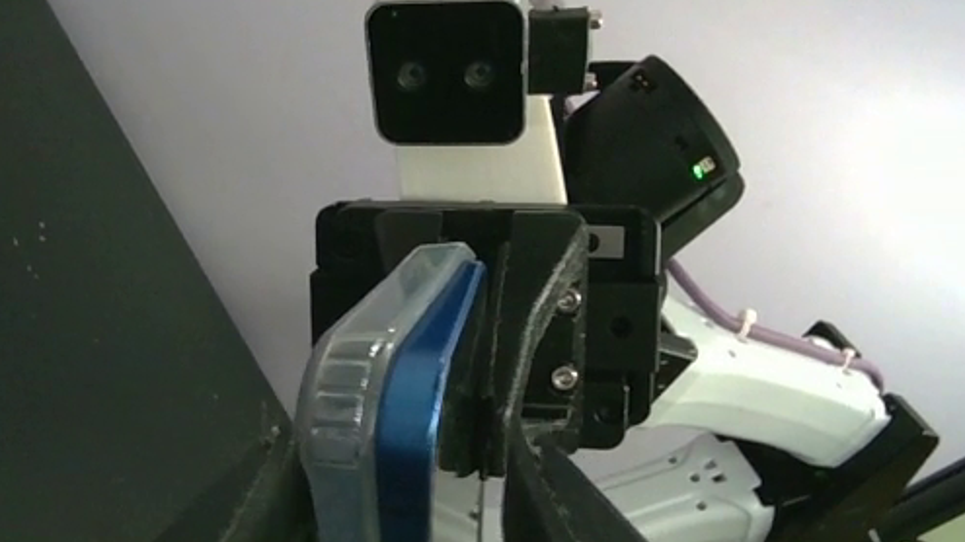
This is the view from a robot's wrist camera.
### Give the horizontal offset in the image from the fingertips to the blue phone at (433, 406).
Right 0.3 centimeters

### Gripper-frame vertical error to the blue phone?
Up 1.4 centimeters

